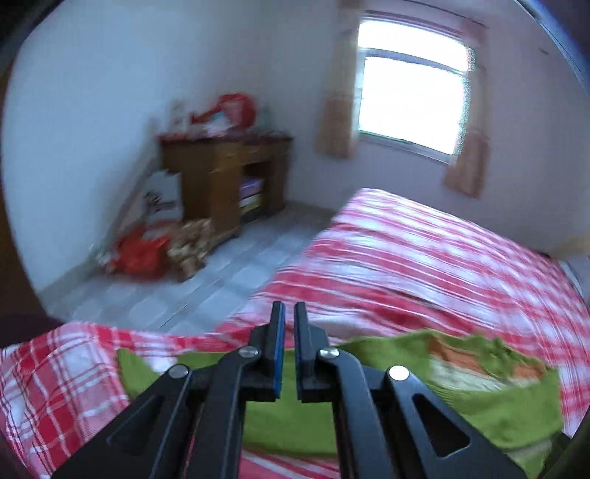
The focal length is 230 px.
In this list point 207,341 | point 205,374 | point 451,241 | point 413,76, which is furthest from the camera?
point 413,76

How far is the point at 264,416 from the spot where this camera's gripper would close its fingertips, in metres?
0.131

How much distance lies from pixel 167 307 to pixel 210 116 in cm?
149.9

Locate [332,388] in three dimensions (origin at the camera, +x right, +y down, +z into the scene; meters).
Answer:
(0.015, 0.046, 0.064)

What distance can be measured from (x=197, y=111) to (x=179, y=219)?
0.955 m

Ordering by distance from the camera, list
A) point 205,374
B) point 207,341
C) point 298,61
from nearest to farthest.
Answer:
point 205,374, point 207,341, point 298,61

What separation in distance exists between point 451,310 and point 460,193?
76.43 inches

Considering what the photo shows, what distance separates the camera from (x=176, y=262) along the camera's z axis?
120.3 centimetres

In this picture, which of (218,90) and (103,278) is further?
(218,90)

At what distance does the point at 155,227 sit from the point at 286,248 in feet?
3.192

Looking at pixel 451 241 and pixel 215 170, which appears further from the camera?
pixel 215 170

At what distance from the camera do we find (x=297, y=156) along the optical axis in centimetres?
215.4

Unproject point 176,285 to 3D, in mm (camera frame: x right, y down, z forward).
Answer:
(-645, 202, 1181)

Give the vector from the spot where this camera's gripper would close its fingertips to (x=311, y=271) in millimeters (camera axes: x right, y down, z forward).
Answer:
(44, 3, 293)

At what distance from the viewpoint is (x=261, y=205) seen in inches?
82.89

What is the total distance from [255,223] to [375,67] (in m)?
1.969

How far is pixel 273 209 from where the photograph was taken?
2.177 metres

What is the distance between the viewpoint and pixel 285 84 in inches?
73.08

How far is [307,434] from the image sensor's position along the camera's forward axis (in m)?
0.158

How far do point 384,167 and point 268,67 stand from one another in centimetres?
162.9

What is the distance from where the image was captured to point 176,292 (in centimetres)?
113.4

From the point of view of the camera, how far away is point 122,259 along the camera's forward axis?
115.0 cm

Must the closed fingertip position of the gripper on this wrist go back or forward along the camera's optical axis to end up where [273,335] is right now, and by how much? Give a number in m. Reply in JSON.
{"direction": "back", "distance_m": 0.041}

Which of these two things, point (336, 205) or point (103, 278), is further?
point (336, 205)

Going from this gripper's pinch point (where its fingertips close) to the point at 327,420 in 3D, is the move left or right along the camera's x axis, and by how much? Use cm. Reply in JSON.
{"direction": "right", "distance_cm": 3.8}

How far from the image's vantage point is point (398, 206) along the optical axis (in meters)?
0.939

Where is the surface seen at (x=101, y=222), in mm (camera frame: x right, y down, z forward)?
(-1248, -190, 1123)
